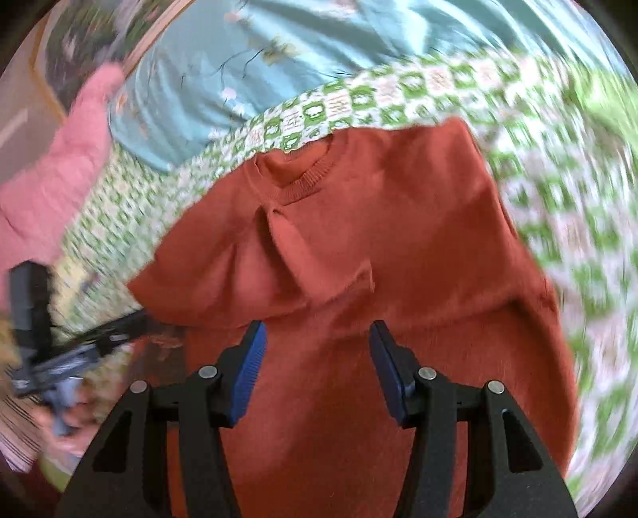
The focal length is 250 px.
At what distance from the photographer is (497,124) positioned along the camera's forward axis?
0.187 meters

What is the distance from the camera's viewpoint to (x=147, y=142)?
1.563 feet

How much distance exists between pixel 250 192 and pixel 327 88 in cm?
20.7

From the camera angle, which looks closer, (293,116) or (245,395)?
(245,395)

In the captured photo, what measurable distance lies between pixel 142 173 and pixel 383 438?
0.771m

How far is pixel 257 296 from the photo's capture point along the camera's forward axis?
20.7 centimetres

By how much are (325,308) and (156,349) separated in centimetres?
22.8

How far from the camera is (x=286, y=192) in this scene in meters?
0.293

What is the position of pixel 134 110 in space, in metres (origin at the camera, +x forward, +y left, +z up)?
(0.392, 0.453, 0.381)

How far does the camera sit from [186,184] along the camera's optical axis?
0.470 meters

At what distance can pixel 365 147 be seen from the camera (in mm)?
256

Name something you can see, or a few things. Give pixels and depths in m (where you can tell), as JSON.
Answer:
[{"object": "rust-orange sweater", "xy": [399, 247], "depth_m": 0.180}, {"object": "pink cloth", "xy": [52, 187]}, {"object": "light blue floral quilt", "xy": [247, 52]}, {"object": "green-and-white patterned bedsheet", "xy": [359, 100], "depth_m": 0.299}]

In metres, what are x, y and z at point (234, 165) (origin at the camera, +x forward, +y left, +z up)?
(0.390, 0.144, 0.170)

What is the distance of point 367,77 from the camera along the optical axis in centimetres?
28.1

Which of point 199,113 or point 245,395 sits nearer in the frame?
point 245,395

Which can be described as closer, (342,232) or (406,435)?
(406,435)

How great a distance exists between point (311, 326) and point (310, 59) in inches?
15.62

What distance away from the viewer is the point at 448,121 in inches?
7.73
